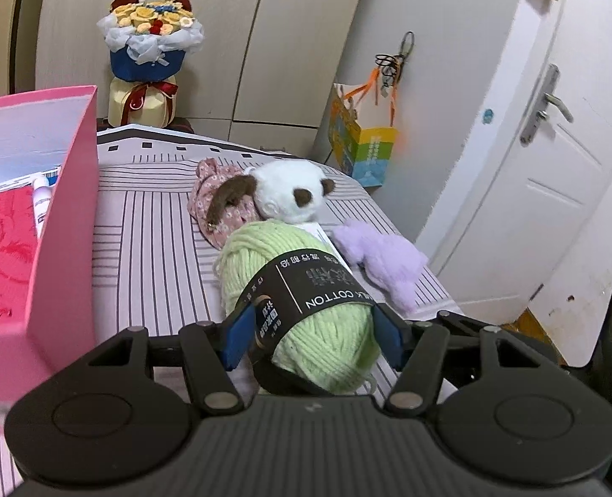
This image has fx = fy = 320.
Prompt: Can you see whether the surface at (507, 341) or the surface at (558, 87) is farther from the camera? Use a full sentence.
Response: Measured from the camera, the farther of the surface at (507, 341) and the surface at (558, 87) is the surface at (558, 87).

Prompt: Estimate the camera's range to the surface at (550, 312). (in centimetres) Use a full sentence.
Response: The surface at (550, 312) sits 116cm from the camera.

Prompt: What's the camera's distance to the surface at (152, 161) (centimetres)? Use a full sentence.
Response: Looking through the camera, the surface at (152, 161) is about 38cm away.

